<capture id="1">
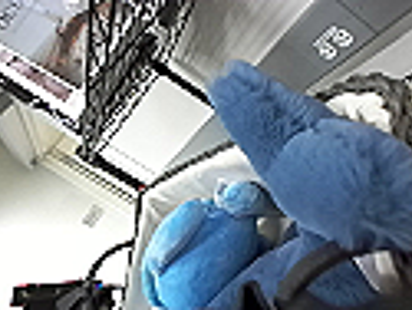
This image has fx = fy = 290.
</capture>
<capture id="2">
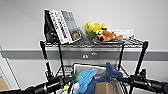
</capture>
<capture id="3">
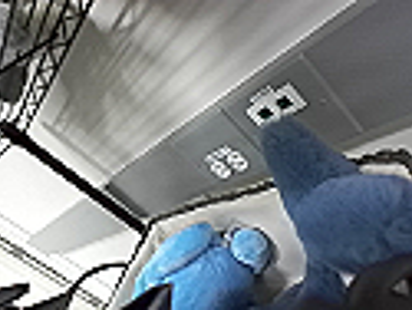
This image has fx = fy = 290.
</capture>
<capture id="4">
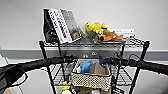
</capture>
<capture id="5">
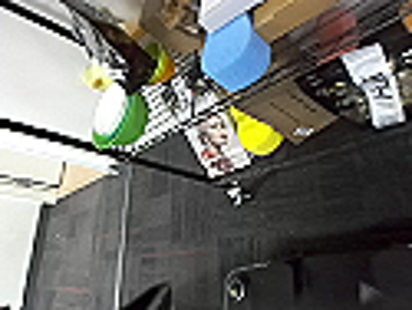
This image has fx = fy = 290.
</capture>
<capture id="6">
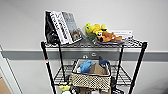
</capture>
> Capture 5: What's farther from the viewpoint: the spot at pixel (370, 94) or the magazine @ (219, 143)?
magazine @ (219, 143)
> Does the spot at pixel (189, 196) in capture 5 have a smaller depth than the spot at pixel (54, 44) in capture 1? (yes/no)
No
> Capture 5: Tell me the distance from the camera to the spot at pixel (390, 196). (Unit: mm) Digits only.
823
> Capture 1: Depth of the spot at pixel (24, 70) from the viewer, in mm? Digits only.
517
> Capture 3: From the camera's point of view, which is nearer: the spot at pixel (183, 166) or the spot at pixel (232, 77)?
spot at pixel (232, 77)
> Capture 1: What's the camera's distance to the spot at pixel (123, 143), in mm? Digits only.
1508
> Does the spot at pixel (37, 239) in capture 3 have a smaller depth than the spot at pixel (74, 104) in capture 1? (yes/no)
No
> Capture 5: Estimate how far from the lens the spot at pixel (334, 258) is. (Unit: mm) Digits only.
681
